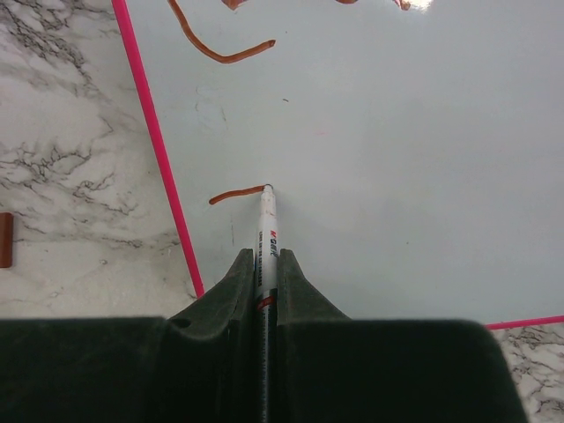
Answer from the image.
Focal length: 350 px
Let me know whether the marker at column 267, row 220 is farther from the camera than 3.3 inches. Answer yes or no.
yes

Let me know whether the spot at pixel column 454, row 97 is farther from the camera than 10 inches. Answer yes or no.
no

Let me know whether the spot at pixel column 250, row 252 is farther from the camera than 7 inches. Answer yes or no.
no

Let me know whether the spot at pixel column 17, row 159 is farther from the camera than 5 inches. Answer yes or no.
yes

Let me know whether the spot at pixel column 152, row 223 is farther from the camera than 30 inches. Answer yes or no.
no

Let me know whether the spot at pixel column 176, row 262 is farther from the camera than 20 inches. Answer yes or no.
no

